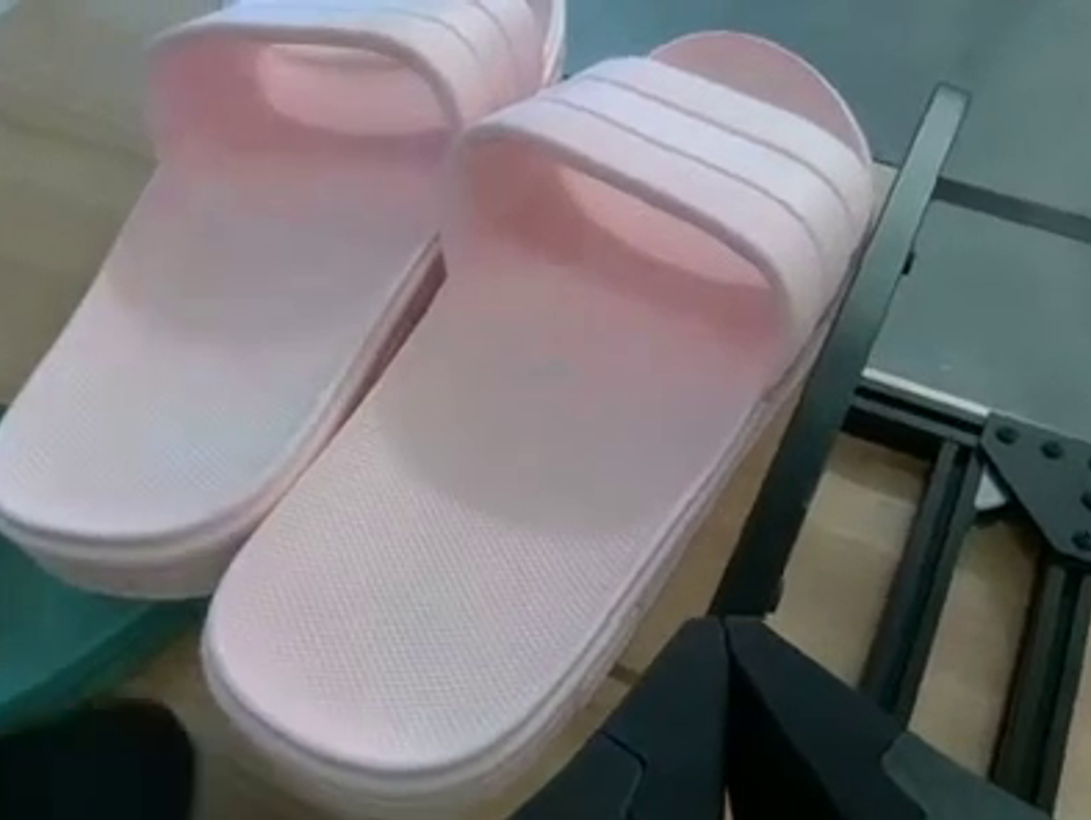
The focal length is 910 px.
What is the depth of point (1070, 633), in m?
0.356
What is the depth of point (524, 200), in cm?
22.9
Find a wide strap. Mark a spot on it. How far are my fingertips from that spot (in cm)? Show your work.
Where the fingertips would meet: at (737, 656), depth ≈ 10.9 cm
Wide strap: at (713, 153), depth ≈ 21.2 cm
Ahead = object depth - fingertip depth = 21.2 - 10.9 = 10.3 cm
Right of the fingertips ≈ 0.4 cm
Down from the fingertips ≈ -10.1 cm
Distance = √(ahead² + right² + down²) = √(10.3² + 0.4² + (-10.1)²) = 14.4 cm
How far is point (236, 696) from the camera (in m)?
0.173
